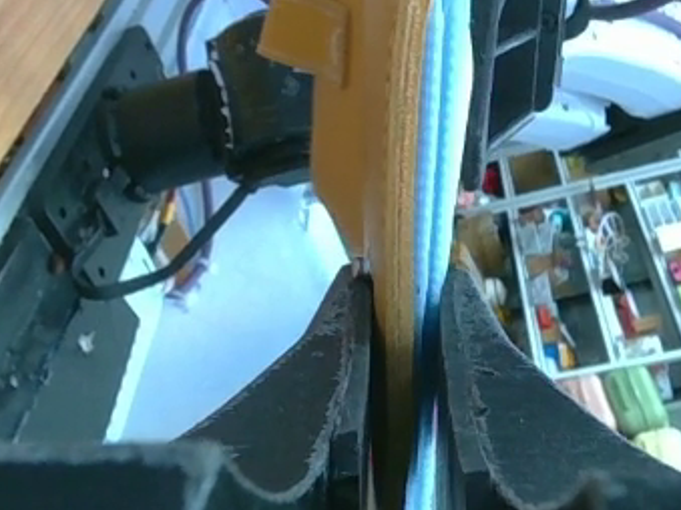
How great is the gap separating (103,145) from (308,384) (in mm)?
412

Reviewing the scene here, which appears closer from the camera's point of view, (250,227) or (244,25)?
(244,25)

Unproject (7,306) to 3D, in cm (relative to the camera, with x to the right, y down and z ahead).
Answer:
(-14.4, 2.1, 39.4)

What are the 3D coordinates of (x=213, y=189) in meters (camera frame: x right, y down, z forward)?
(-0.088, -0.047, 0.622)

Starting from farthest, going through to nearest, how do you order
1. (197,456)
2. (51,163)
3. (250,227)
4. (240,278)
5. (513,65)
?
(250,227), (240,278), (51,163), (513,65), (197,456)

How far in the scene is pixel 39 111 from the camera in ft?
1.537

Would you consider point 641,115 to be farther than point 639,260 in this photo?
No

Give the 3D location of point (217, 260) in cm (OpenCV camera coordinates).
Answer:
(-8.5, 0.2, 62.8)

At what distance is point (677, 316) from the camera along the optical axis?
4.701 m

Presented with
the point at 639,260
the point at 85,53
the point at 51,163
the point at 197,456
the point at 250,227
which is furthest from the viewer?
the point at 639,260

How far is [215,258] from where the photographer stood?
62.3 centimetres

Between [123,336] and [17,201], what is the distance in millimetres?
96

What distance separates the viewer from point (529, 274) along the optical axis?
5.154 m

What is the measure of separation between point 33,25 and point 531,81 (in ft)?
1.031

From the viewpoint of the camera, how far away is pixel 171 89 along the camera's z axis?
481 mm

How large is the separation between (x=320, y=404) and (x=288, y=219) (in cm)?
72.2

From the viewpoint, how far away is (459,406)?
3.49 inches

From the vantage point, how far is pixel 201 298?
0.588 metres

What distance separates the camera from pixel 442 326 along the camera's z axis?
0.113 meters

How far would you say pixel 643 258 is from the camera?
196.95 inches

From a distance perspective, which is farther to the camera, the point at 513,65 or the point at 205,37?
the point at 205,37

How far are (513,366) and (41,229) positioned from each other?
368mm
